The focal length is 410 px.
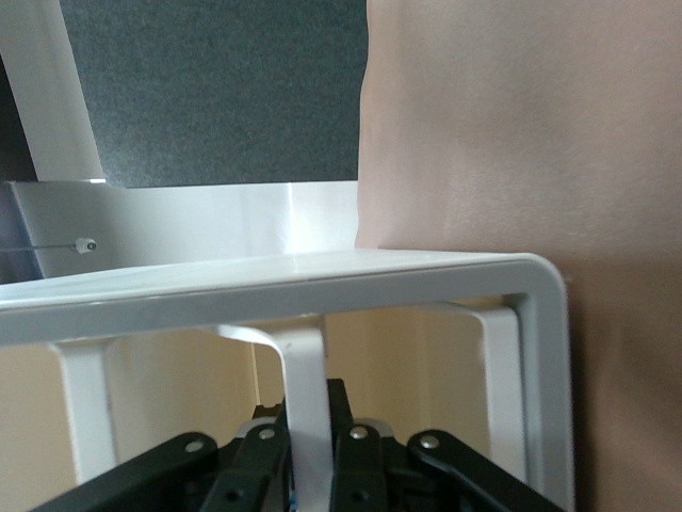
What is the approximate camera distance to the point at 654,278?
109 mm

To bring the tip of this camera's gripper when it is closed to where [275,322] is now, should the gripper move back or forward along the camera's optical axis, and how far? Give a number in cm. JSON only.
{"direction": "back", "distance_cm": 3.8}

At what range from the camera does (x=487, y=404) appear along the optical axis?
5.50 inches

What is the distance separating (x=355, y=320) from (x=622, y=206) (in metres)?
0.183

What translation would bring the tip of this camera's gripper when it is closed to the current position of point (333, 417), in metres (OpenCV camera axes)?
(0.007, -0.012, -0.032)

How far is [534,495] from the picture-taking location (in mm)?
92

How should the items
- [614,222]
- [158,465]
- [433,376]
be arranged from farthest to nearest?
[433,376] → [614,222] → [158,465]

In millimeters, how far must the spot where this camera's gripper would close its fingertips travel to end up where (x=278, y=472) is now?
64

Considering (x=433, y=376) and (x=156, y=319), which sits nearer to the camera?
(x=156, y=319)

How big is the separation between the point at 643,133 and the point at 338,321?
18.4 cm

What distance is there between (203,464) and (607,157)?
0.144 metres

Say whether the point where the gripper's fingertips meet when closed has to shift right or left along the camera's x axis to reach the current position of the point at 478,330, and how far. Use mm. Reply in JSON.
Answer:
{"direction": "right", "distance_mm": 56}

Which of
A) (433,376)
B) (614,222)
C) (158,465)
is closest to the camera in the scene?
(158,465)

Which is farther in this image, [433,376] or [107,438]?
[433,376]

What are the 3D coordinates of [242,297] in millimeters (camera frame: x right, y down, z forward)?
(-30, 11, 120)

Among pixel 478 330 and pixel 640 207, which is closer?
pixel 640 207

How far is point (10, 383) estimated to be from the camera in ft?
0.592

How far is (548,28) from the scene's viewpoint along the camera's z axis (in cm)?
14.8

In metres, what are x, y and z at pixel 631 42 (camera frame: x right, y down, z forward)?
(0.079, -0.060, 0.113)

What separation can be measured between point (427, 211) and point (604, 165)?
0.550 ft

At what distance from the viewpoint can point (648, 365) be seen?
0.113m

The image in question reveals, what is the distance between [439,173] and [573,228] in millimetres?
134

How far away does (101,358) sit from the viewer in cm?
12.5

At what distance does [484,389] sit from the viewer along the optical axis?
5.58 inches

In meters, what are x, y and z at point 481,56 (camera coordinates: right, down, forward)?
(0.066, -0.099, 0.199)

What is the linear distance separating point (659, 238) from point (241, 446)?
0.124 m

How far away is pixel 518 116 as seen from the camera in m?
0.170
